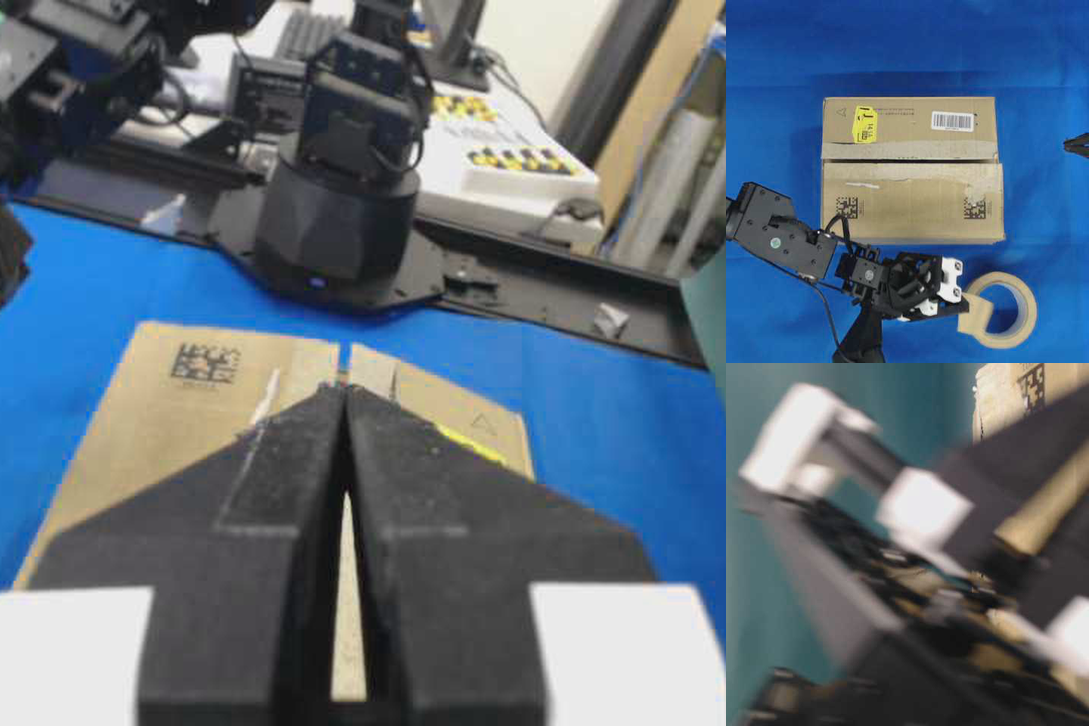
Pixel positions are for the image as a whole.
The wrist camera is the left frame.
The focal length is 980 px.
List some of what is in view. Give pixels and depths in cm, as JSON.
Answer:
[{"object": "box", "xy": [172, 416], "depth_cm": 44.2}]

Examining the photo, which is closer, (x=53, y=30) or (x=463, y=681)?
(x=463, y=681)

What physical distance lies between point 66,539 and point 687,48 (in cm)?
297.0

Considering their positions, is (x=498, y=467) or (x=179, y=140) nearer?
(x=498, y=467)

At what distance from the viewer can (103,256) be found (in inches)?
30.53

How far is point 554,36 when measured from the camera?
2.943 meters

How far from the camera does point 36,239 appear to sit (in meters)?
0.770

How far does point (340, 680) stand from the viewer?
13.28 inches

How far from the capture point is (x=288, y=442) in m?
0.128

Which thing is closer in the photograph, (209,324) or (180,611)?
(180,611)

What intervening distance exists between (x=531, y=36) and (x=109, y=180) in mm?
2319

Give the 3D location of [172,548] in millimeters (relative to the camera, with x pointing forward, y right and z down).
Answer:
(94, -18, 18)

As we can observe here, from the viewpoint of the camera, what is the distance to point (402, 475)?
4.43 inches

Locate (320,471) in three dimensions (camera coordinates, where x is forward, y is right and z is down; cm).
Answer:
(11.0, -0.5, 1.2)

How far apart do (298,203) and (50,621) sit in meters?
0.717

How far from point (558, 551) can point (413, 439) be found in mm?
38

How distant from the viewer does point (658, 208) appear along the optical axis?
2909 millimetres

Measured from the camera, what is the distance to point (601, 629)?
0.266ft
